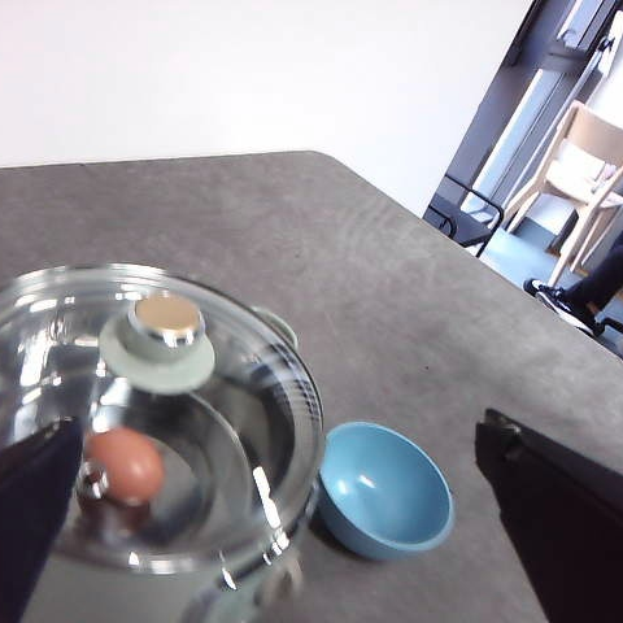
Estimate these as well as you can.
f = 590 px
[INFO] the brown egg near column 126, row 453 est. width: 0.036 m
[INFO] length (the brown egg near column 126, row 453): 0.054 m
